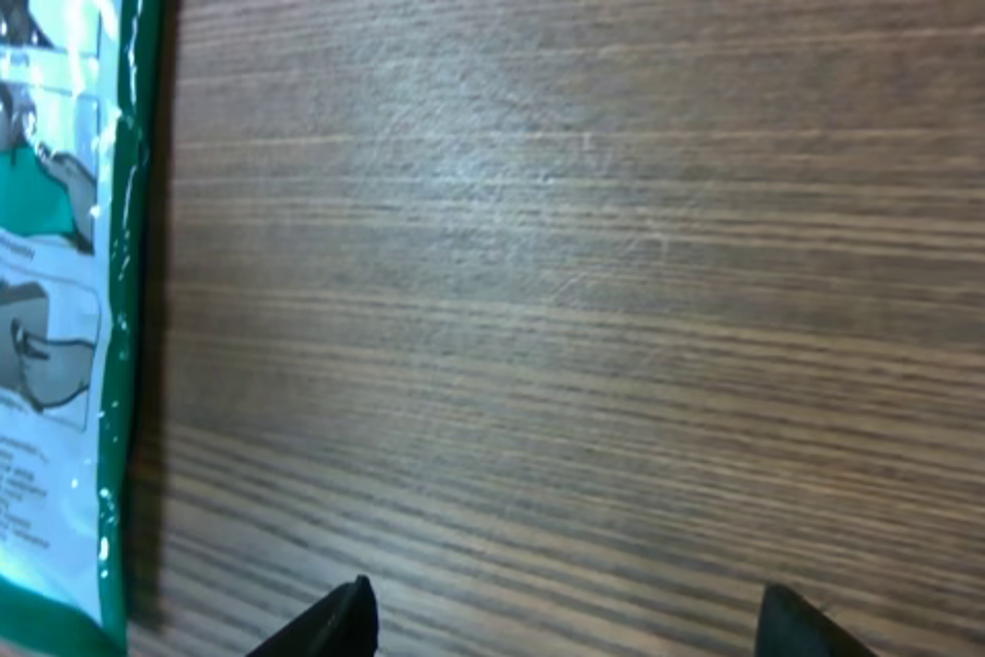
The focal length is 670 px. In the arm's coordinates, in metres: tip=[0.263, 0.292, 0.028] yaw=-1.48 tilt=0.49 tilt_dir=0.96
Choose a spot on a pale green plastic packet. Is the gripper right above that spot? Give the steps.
Pale green plastic packet: pixel (32, 143)
Where the gripper would land: (642, 527)
Error right in the image ≈ -0.161 m
Error up in the image ≈ 0.084 m
Image right, in the arm's axes = (cos(yaw), sin(yaw)) = (cos(-1.48), sin(-1.48)) = (0.091, -0.996)
Image up, in the arm's axes = (-sin(yaw), cos(yaw)) = (0.996, 0.091)
Move = error right × image right + error up × image up = -0.161 × (0.091, -0.996) + 0.084 × (0.996, 0.091) = (0.069, 0.168) m
Target = tip + move = (0.263, 0.292) + (0.069, 0.168) = (0.332, 0.460) m
Length of the move = √(0.069² + 0.168²) = 0.182 m
Lined up (within 0.02 m)? 0.182 ≥ 0.02, so no
